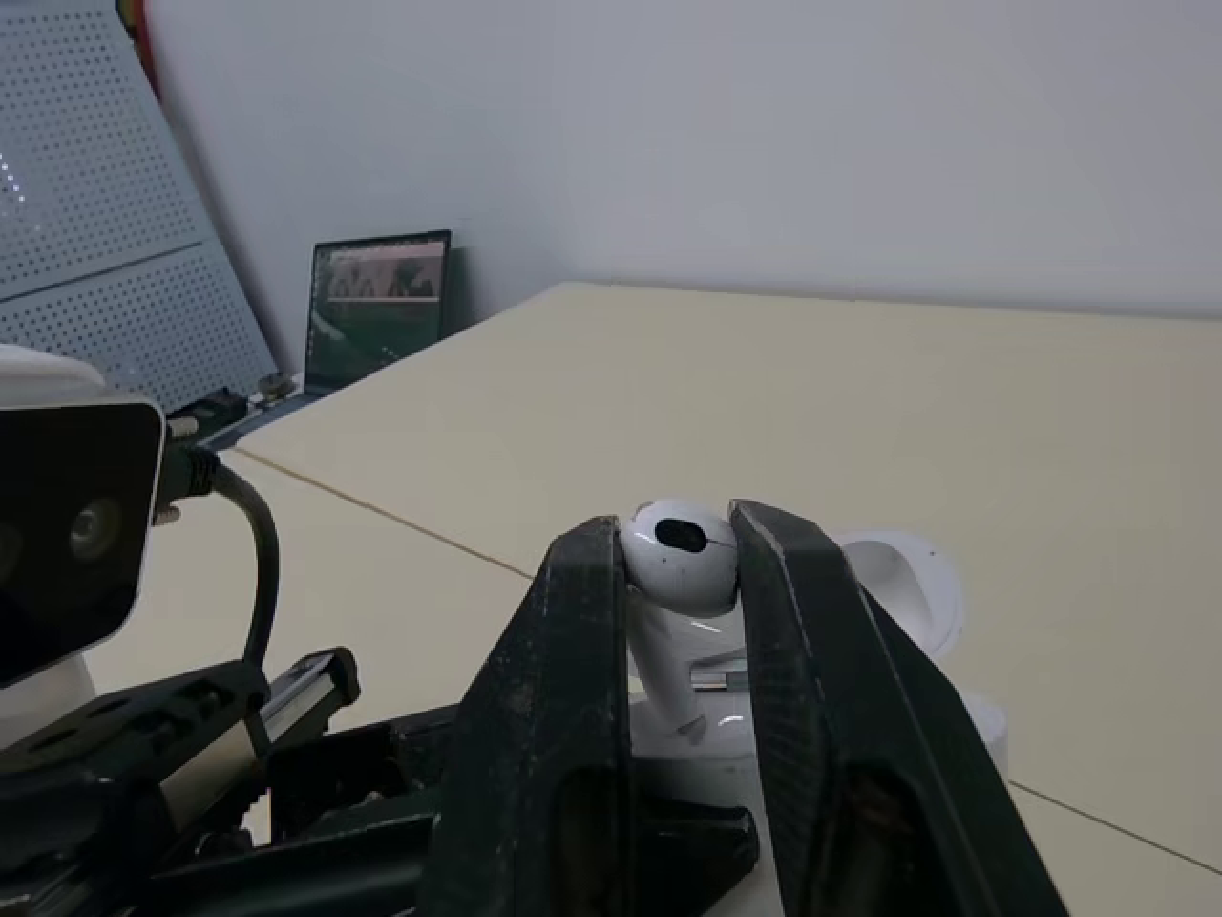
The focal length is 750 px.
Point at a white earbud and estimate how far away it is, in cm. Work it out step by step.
Location: (680, 553)
Opposite edges: (678, 501), (678, 730)
Span in the image = 730 - 501 = 229 px
Physical span ~ 3.0 cm
Distance from the camera = focal length * physical span / span in the image = 750 * 3.0 / 229 = 9.8 cm
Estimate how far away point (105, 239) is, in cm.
108.9
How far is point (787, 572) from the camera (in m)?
0.07
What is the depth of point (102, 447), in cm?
11.4
